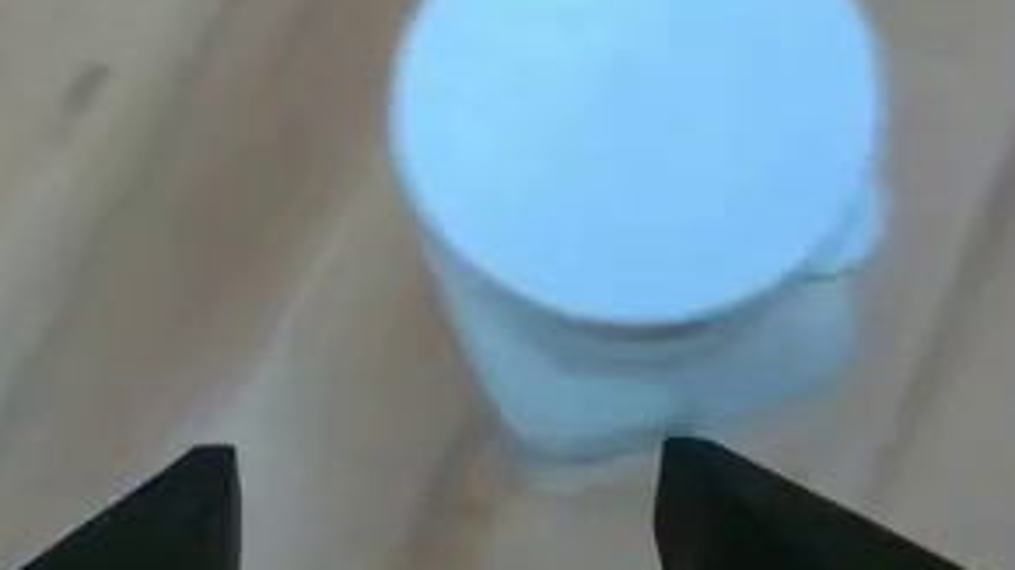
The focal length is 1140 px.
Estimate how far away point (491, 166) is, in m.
0.094
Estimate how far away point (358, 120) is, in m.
0.185
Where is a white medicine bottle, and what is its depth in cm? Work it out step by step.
Position in the image: (638, 131)
Endpoints: (428, 241), (877, 73)
Size in pixels = √((877 - 428)² + (241 - 73)²) = 479 px
Real size ≈ 3.8 cm
Distance = focal length × real size / size in pixels = 1140 × 3.8 / 479 = 9.0 cm
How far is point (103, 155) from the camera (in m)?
0.190
